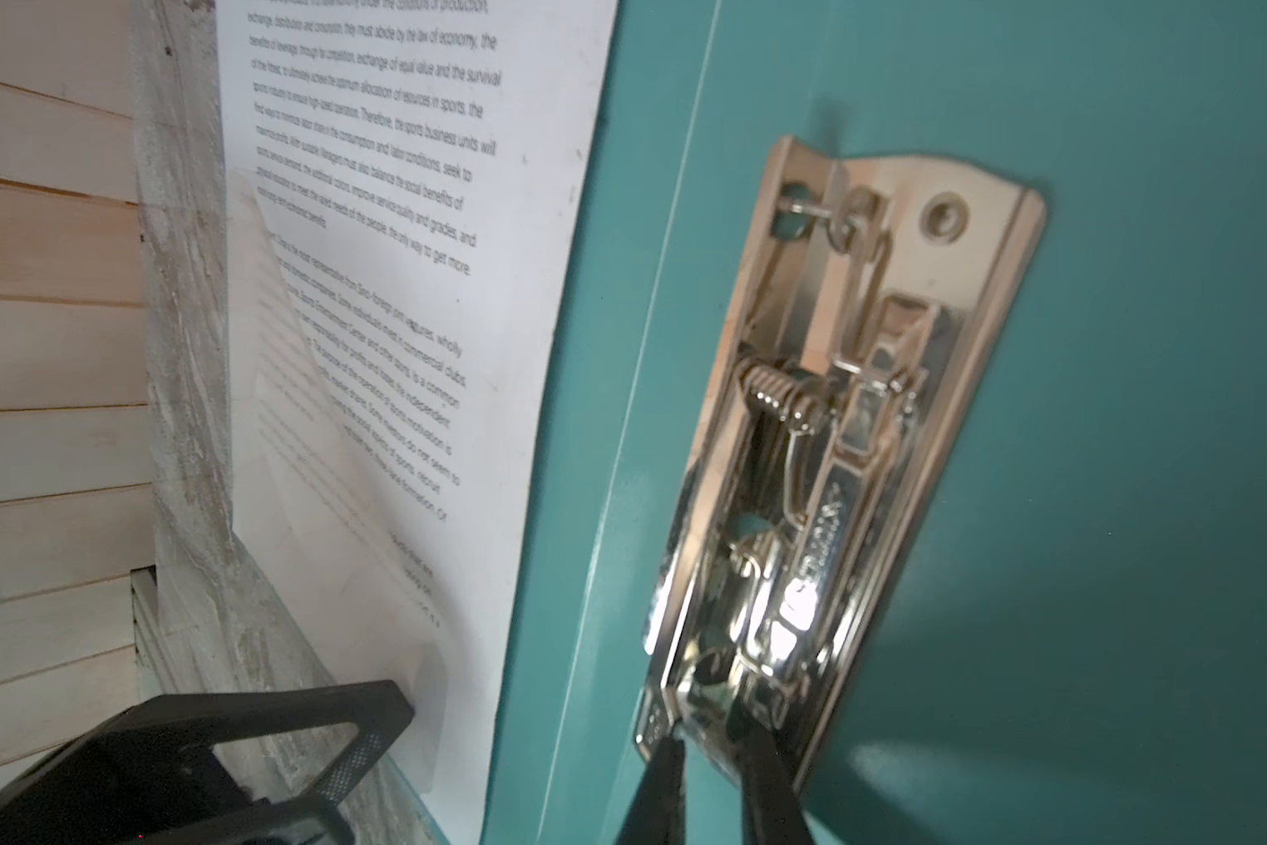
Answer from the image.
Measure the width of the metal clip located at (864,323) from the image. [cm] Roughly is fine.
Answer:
4 centimeters
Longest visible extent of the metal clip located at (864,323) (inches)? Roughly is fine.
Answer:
3 inches
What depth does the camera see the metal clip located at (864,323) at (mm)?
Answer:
77 millimeters
